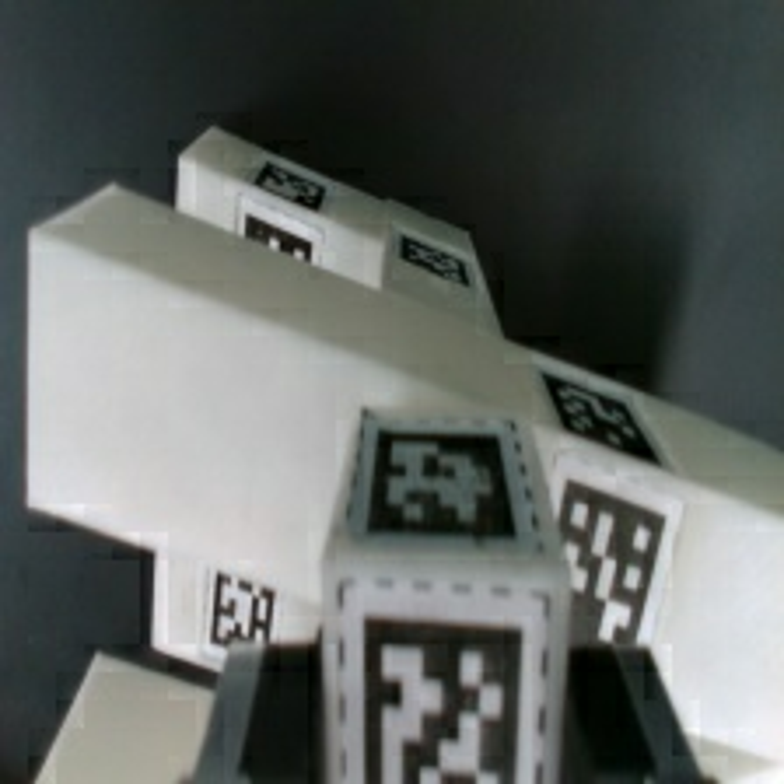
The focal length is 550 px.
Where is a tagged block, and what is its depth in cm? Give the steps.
Location: (446, 582)
Endpoints: (327, 598), (565, 598)
Size in pixels = 565 − 327 = 238 px
Real size ≈ 2.9 cm
Depth = focal length × real size ÷ size in pixels = 550 × 2.9 ÷ 238 = 6.7 cm
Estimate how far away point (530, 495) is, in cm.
7.6
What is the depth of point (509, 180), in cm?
19.2
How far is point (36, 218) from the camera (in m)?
0.195
